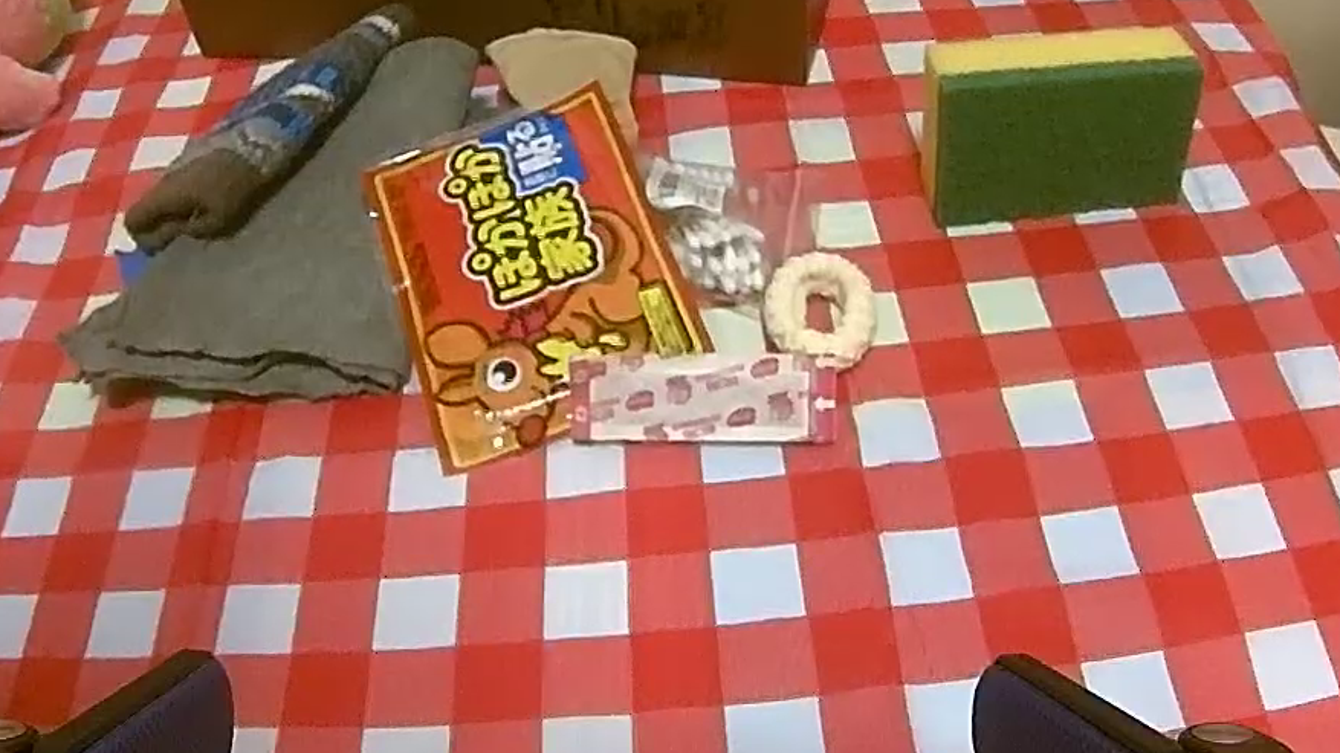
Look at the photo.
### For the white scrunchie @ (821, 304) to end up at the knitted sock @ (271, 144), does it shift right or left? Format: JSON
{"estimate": "left"}

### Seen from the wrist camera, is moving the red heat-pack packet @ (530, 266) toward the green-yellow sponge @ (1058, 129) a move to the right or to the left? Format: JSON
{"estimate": "right"}

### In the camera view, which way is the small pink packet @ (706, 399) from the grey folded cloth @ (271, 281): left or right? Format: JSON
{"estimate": "right"}

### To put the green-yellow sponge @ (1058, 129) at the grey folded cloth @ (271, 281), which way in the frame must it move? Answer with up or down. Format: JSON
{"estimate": "down"}

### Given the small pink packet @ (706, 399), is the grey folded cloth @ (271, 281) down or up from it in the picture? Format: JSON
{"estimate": "up"}

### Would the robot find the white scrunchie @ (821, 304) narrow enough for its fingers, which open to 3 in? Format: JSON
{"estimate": true}

